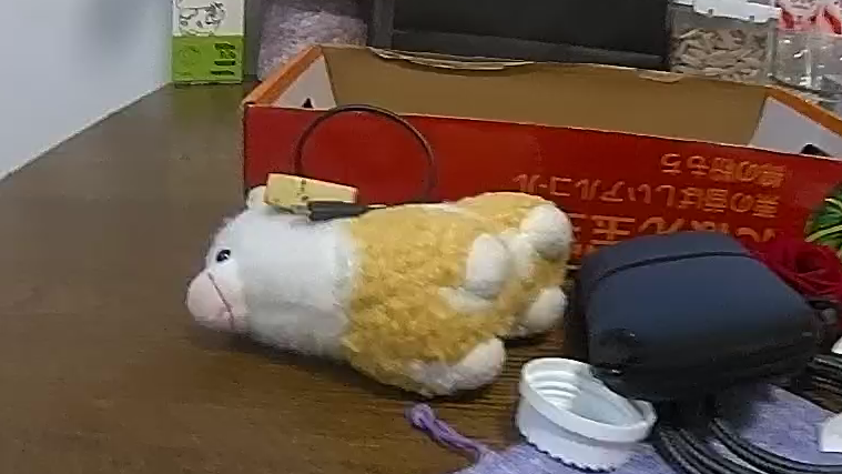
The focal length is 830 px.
Suppose the open red cardboard box at (587, 171) moved straight down the image without any sideways drift. Would it end up in the right half of the frame?
yes
If you scatter-plot the objects' pixel coordinates on matplotlib's default y-up axes without inverting them, which of the yellow-and-white plush toy at (386, 281) or the white lid at (580, 413) is plotted lower?
the yellow-and-white plush toy
If a lidar swept both from the same distance, which of the yellow-and-white plush toy at (386, 281) or the white lid at (580, 413) would it hit with fewer beams?
the white lid
In a mirror-image copy of the picture, is the yellow-and-white plush toy at (386, 281) farther right than the white lid at (580, 413)?
yes
If this photo were turned upside down, would the white lid at (580, 413) show up to the right or left of the yellow-and-white plush toy at (386, 281)?
left
Is the statement that the yellow-and-white plush toy at (386, 281) outsizes the white lid at (580, 413) in real life untrue?
no
